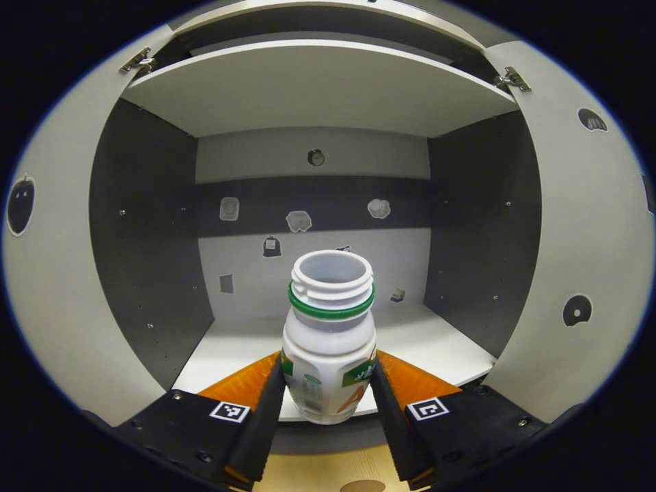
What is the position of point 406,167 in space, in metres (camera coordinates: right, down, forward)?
(0.170, -0.194, 0.427)

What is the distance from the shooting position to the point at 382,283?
0.470 metres

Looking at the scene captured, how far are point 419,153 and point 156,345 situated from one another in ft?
2.041

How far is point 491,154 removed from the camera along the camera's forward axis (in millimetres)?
241

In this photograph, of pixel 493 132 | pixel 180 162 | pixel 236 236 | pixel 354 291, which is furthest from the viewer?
pixel 236 236

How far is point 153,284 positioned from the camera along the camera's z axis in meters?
0.218

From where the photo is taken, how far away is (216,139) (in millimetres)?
356

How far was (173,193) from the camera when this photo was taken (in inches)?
11.02

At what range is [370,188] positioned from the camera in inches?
16.71

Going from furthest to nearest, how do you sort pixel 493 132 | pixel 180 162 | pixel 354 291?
1. pixel 180 162
2. pixel 493 132
3. pixel 354 291

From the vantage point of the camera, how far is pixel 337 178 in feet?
1.350

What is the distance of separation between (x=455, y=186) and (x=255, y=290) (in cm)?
46.6

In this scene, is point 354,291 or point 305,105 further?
point 305,105

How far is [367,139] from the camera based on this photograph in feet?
1.325

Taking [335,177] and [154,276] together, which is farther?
[335,177]

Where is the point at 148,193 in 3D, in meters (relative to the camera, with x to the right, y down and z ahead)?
(-0.238, -0.080, 0.209)

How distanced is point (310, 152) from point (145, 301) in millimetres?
400

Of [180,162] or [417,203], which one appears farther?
[417,203]

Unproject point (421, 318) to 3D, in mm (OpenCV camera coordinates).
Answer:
(206, 180, 422)

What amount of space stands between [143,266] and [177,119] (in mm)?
279

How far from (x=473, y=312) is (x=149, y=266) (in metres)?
0.514

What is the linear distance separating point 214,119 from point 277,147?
0.476 feet

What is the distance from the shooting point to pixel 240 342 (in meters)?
0.352
